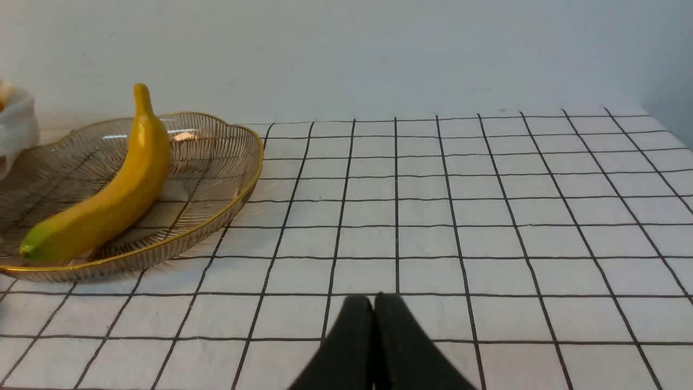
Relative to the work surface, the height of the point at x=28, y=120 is 5.8 centimeters.
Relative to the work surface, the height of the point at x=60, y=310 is 0.0 centimeters.
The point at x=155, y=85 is 4.6 centimeters above the work surface.
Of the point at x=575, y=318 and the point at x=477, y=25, the point at x=575, y=318 is lower.
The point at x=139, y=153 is 5.2 centimeters above the work surface.
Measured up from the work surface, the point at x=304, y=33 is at 9.9 centimeters.
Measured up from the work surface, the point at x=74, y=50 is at 9.0 centimeters.
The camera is 24.1 centimeters above the work surface.
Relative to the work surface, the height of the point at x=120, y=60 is 7.6 centimeters.
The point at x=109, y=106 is 2.0 centimeters above the work surface.
